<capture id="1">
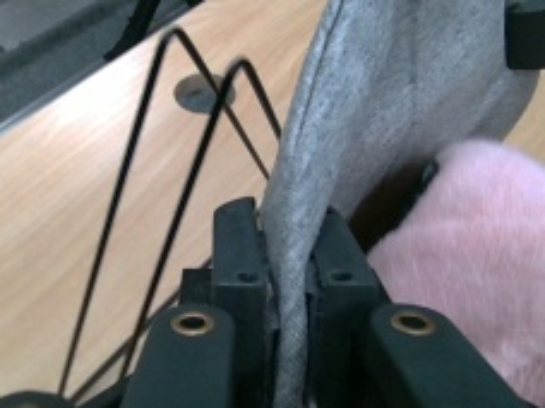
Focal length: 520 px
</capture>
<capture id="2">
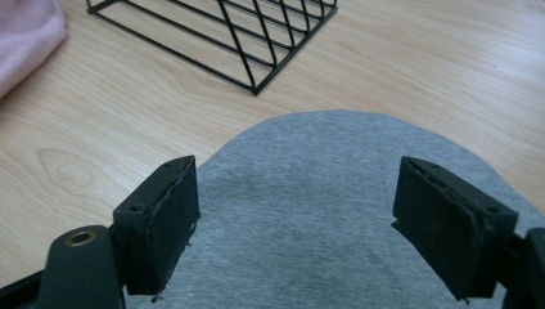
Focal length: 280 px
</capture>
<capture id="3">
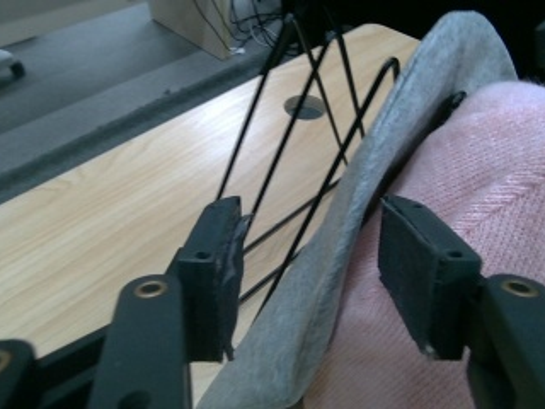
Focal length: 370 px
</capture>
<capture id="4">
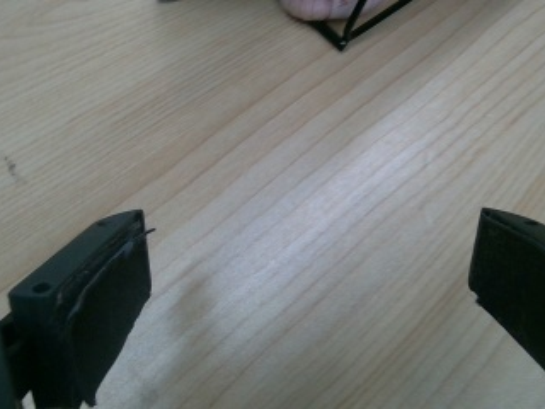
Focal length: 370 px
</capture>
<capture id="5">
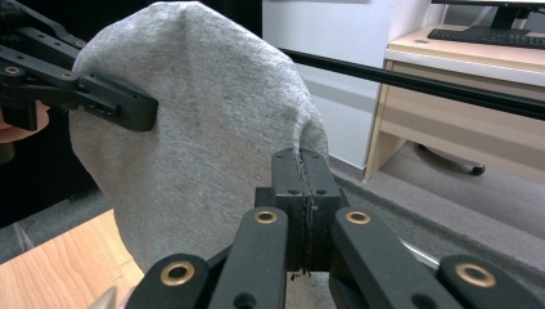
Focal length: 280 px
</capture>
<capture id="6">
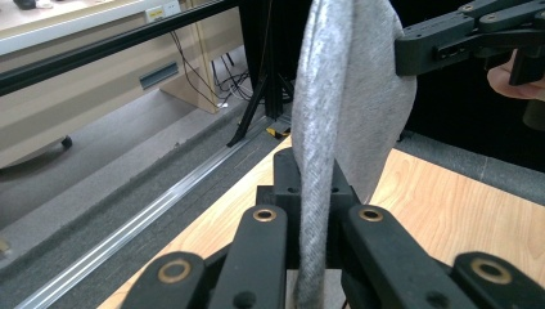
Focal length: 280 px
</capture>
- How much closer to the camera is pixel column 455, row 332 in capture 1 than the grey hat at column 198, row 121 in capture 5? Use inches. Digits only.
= 3.5
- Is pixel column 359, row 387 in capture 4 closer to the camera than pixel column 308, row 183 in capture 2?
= Yes.
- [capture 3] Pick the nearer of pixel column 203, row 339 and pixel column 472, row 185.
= pixel column 203, row 339
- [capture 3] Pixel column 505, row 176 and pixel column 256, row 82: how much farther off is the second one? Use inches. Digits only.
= 14.0
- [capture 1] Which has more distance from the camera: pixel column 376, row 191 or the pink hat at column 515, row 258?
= pixel column 376, row 191
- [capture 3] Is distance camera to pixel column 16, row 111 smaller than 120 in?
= Yes.
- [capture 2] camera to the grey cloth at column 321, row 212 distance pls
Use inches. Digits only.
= 6.5
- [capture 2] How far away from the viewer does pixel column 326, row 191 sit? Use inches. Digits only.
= 6.7
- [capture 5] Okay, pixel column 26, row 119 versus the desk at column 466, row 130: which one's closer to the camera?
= pixel column 26, row 119
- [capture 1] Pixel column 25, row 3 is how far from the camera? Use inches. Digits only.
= 56.7
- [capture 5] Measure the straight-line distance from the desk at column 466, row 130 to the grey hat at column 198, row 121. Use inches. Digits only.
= 49.9
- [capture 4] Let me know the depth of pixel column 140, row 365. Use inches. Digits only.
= 4.6
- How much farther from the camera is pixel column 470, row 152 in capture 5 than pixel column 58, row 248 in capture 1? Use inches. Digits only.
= 32.7
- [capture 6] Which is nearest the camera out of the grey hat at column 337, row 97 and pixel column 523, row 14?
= grey hat at column 337, row 97
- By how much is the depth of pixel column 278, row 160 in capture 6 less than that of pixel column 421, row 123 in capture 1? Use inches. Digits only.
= 1.7
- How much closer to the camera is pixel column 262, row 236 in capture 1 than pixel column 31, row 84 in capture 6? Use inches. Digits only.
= 23.9
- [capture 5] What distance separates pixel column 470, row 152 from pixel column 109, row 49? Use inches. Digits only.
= 52.8
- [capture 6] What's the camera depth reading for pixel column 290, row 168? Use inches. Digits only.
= 3.8
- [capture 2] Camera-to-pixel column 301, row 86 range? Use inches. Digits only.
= 9.0
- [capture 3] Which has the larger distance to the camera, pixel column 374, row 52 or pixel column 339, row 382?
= pixel column 374, row 52
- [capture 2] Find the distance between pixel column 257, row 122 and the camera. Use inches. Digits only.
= 8.1
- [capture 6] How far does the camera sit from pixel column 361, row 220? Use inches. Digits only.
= 2.7
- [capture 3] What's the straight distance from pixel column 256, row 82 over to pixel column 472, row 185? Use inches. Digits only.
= 15.2
